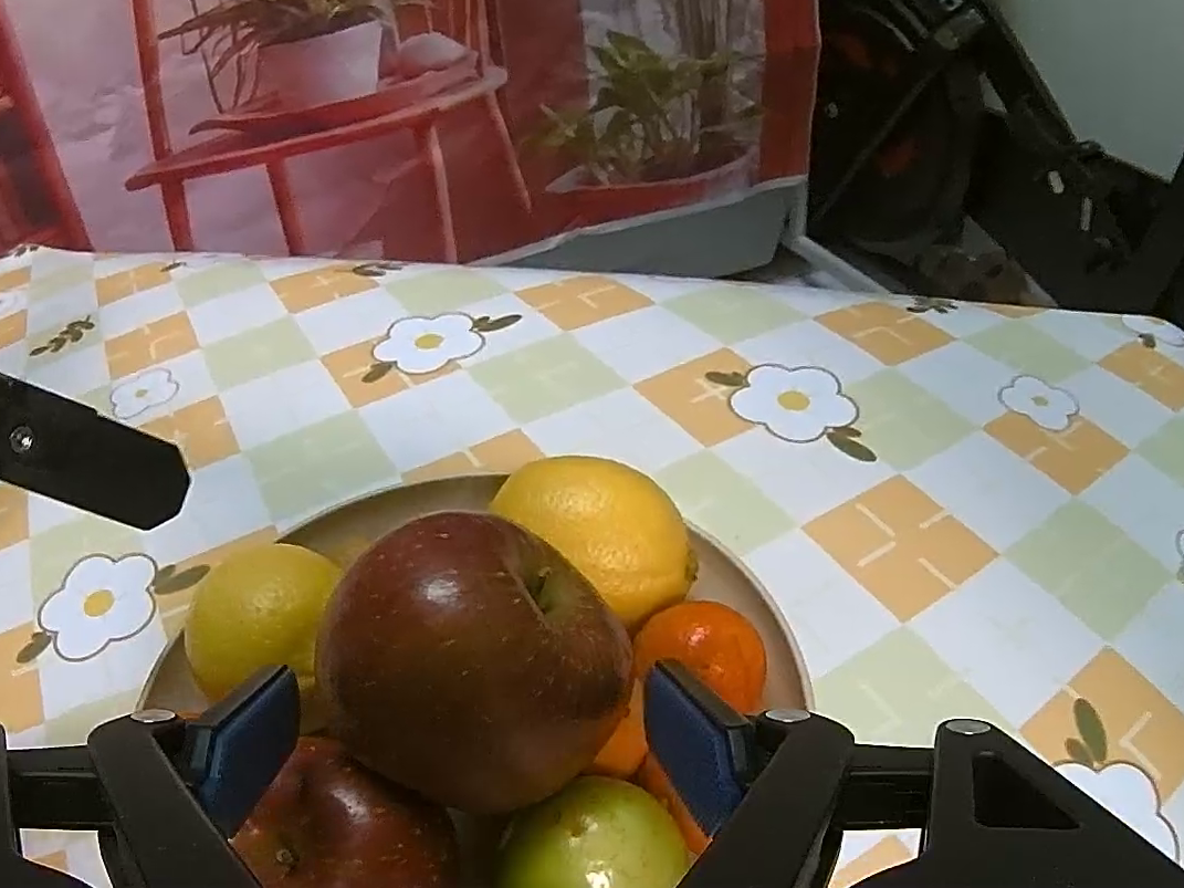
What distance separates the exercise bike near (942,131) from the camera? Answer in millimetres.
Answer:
approximately 958 millimetres
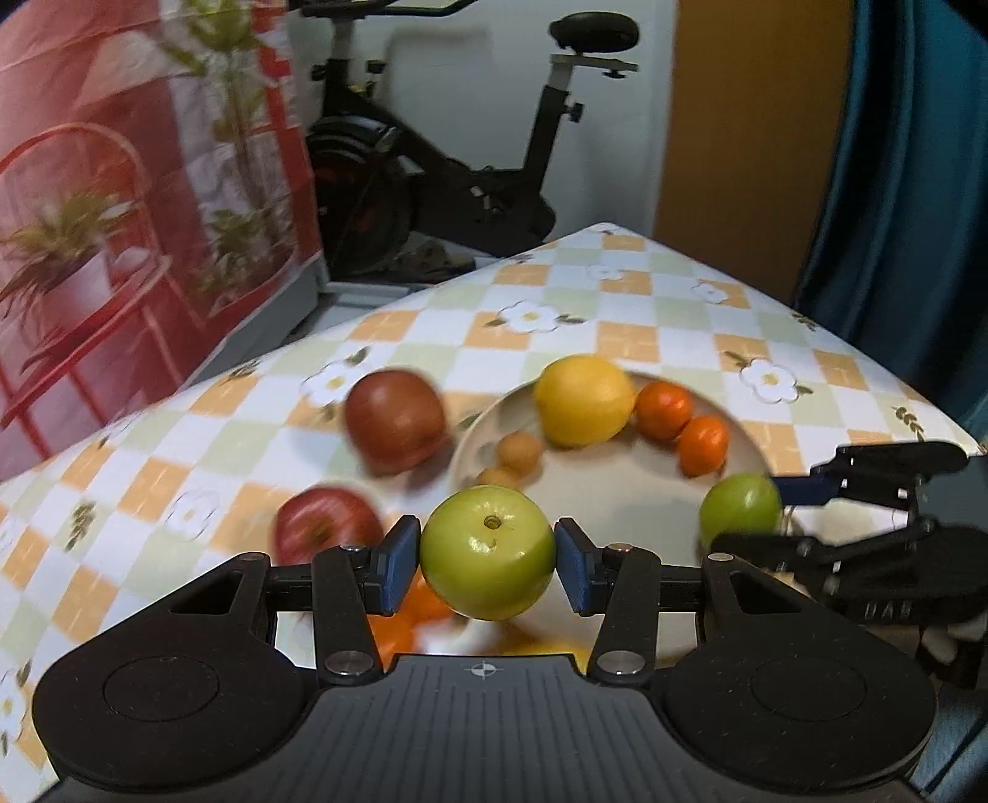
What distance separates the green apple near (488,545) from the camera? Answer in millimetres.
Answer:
approximately 133 millimetres
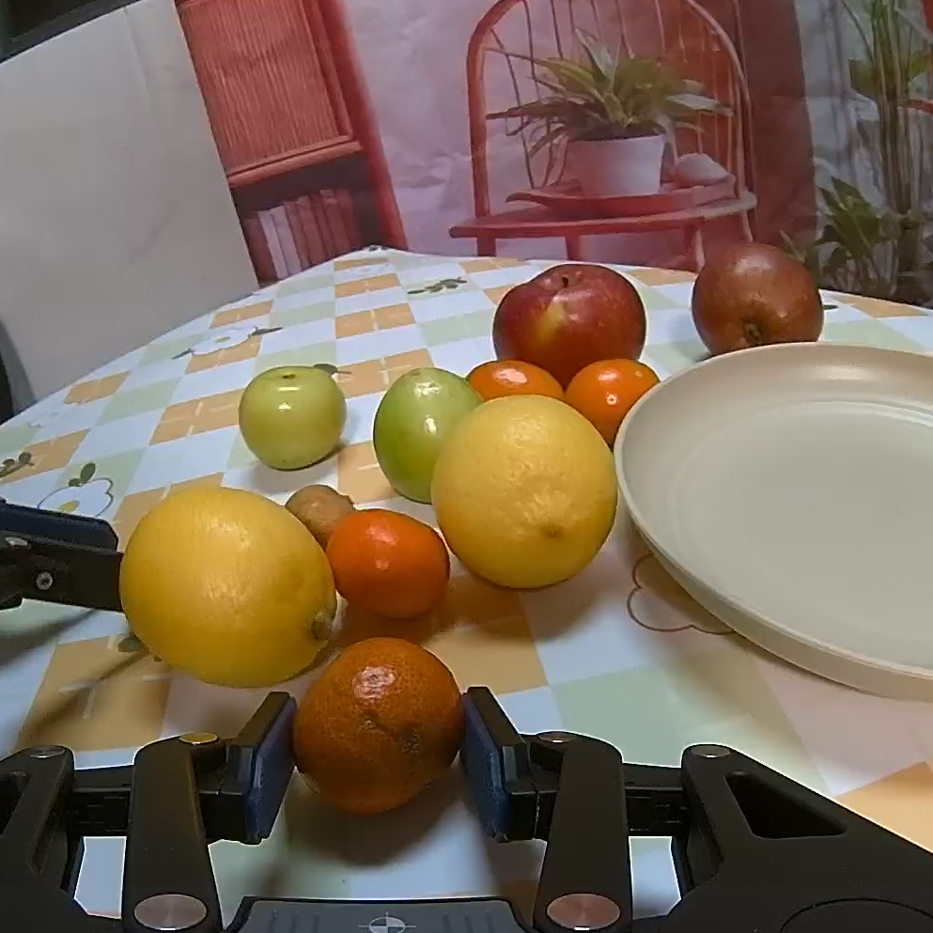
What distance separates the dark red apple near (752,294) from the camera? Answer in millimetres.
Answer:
approximately 267 millimetres
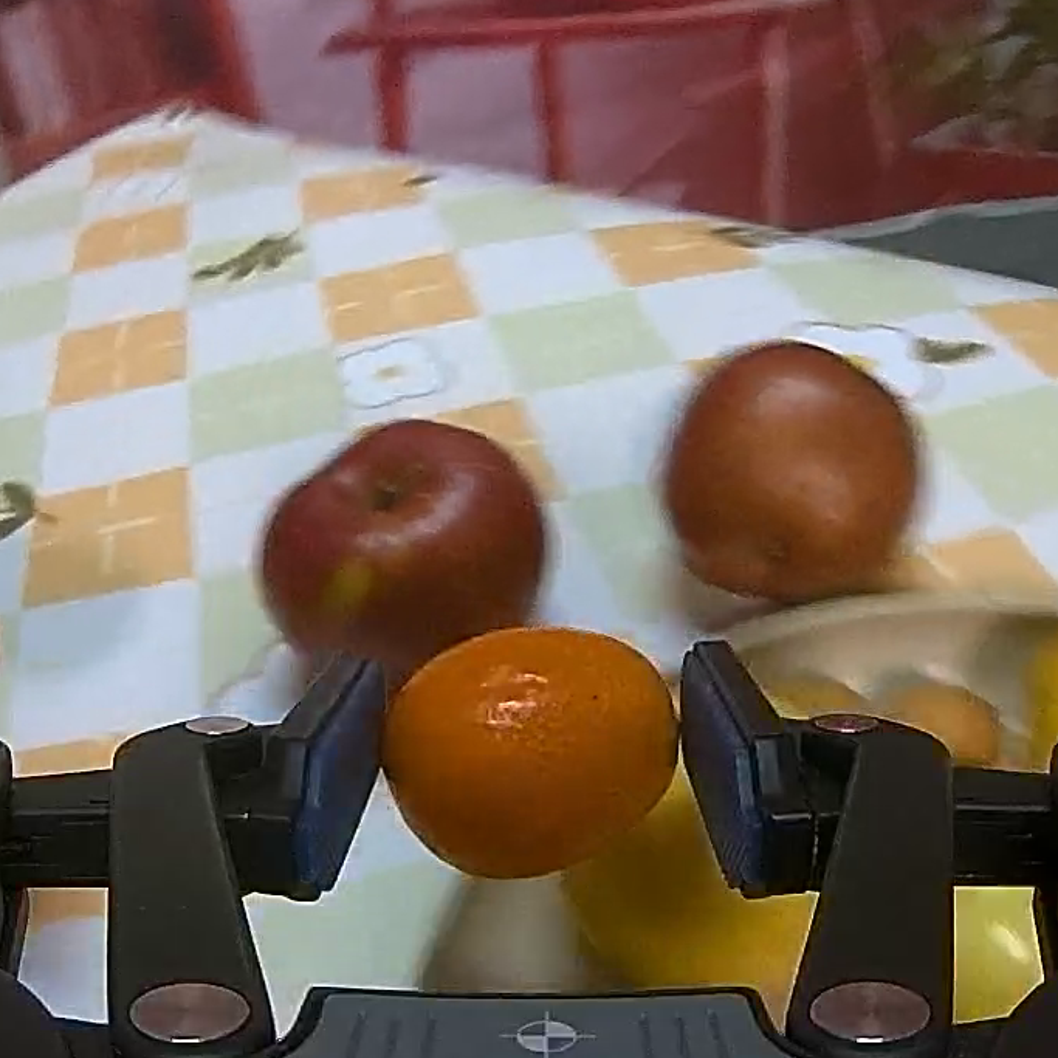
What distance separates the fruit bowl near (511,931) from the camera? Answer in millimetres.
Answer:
approximately 203 millimetres
